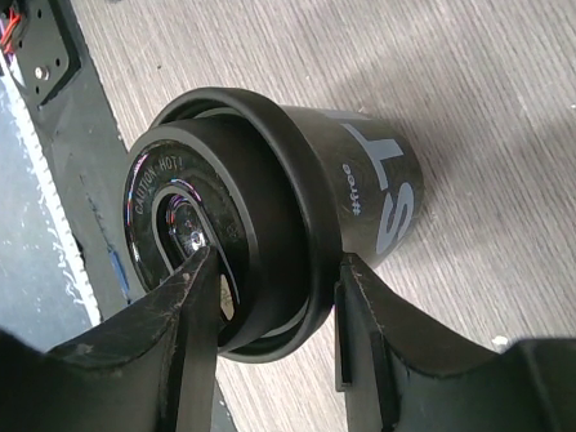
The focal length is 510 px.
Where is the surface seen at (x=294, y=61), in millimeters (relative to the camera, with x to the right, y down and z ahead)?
(3, -75, 244)

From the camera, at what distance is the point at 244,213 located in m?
0.127

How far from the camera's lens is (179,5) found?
28.6 centimetres

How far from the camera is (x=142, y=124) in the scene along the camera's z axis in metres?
0.329

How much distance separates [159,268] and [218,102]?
0.191 ft

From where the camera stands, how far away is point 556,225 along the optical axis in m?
0.185

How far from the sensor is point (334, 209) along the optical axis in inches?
5.21

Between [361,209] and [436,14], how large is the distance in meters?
0.096

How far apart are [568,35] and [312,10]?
11.1 centimetres

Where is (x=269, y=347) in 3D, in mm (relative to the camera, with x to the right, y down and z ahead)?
(-5, 39, 151)

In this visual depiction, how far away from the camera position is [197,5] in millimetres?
277

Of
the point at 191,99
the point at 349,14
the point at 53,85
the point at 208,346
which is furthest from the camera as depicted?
the point at 53,85

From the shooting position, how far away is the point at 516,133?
0.614 feet

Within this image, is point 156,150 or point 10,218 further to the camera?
point 10,218

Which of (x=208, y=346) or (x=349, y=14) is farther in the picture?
(x=349, y=14)

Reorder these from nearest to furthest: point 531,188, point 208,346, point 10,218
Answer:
1. point 208,346
2. point 531,188
3. point 10,218

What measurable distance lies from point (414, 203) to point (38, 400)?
167mm

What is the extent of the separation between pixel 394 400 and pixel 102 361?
0.128 feet

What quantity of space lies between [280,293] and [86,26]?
29.6 centimetres

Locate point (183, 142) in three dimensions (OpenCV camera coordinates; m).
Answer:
(-0.029, -0.020, 0.139)

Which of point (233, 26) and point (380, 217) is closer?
point (380, 217)

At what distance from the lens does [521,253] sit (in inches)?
7.68

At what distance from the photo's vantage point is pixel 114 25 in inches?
12.86
